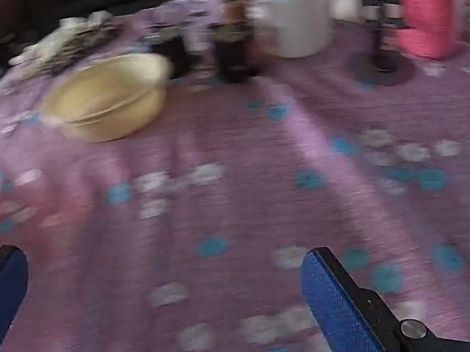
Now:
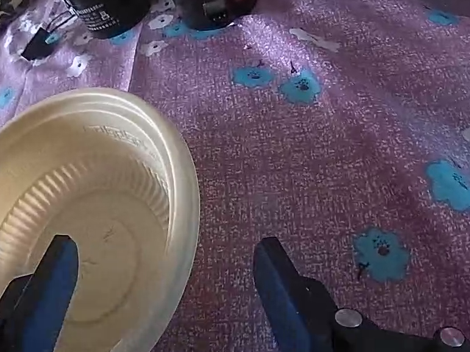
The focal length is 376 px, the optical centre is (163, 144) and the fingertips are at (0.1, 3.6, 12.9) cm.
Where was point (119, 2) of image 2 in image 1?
[175, 58]
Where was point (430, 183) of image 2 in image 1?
[334, 157]
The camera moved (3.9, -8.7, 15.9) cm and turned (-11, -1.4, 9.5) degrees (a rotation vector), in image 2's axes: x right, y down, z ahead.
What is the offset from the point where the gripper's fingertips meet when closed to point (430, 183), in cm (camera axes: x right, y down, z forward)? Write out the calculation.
Same point in image 1: (334, 157)
Lens distortion: too large to triangulate
Depth by eye ≈ 12.1 cm
Right of the camera ≈ 10.6 cm
Down from the camera ≈ 1.6 cm
From the fingertips = (right, down, depth) - fingertips = (10.6, 1.6, 12.1) - (0.1, 3.6, 12.9) = (10.5, -2.0, -0.8) cm
If I closed now, would that point be between the fingertips? no
